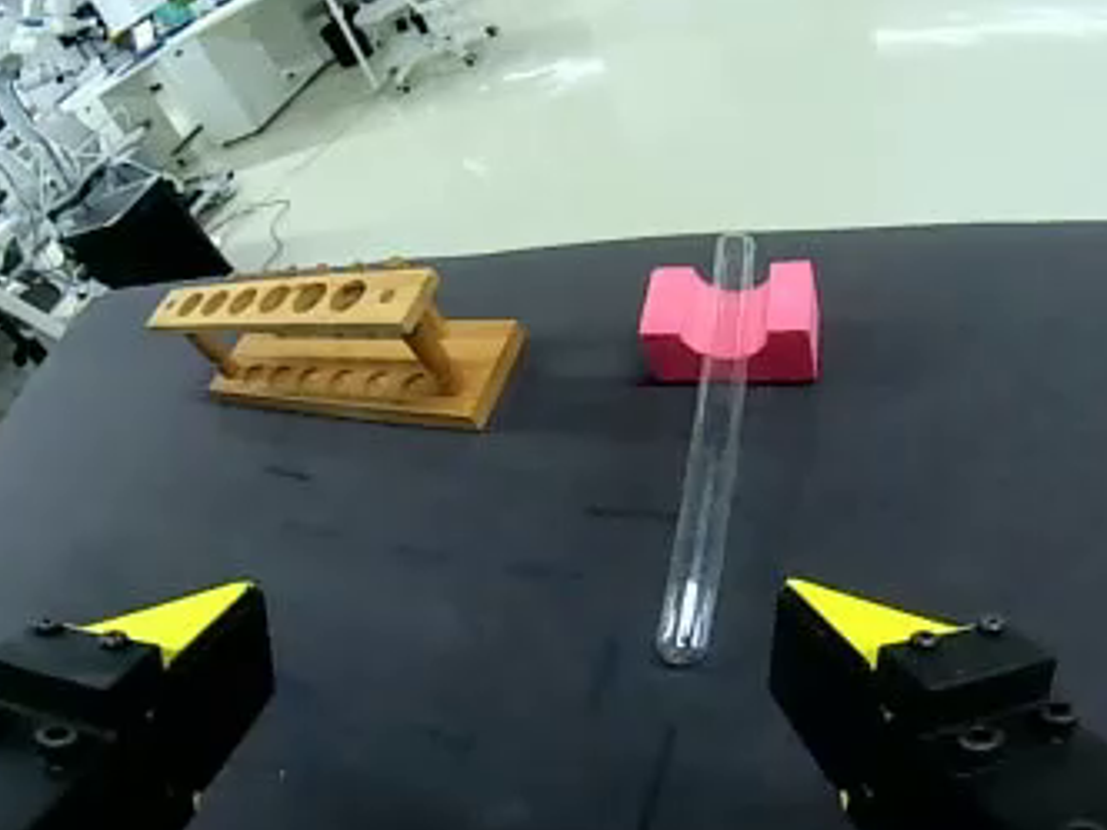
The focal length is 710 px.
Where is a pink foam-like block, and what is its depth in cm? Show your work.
Position in the image: (778, 351)
Edges: (641, 321), (818, 321)
Size in the image = 818 - 641 = 177 px
Actual size ≈ 8.0 cm
Distance = focal length × actual size / size in the image = 710 × 8.0 / 177 = 32.1 cm
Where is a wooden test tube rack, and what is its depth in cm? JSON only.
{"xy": [341, 371], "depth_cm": 42.9}
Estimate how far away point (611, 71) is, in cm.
245.1
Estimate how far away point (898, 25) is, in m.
2.018
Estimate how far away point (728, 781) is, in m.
0.206
